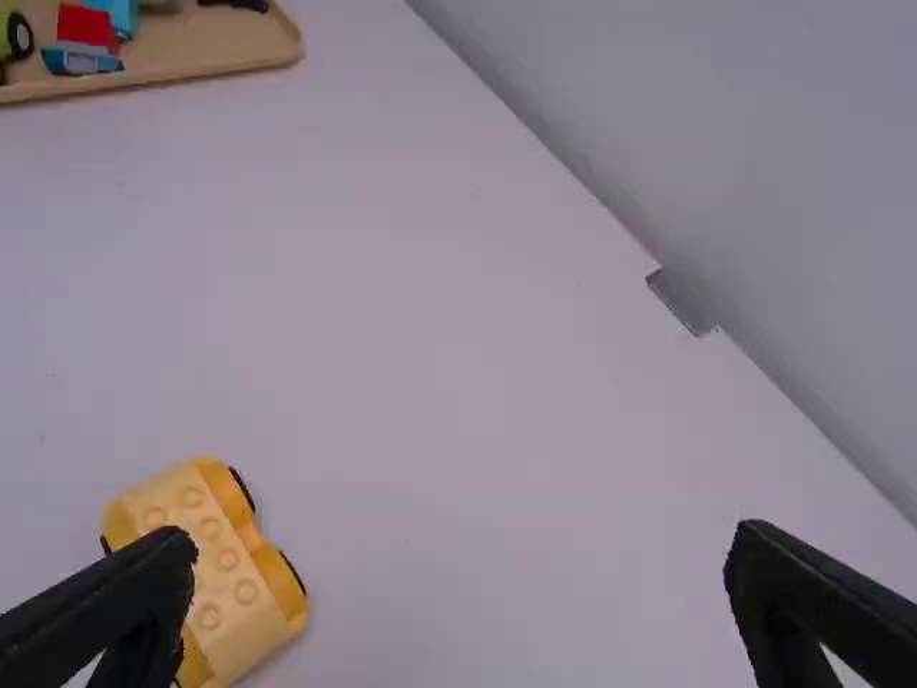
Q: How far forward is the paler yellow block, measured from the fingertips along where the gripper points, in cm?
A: 9.2 centimeters.
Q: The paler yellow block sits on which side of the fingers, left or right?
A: Left.
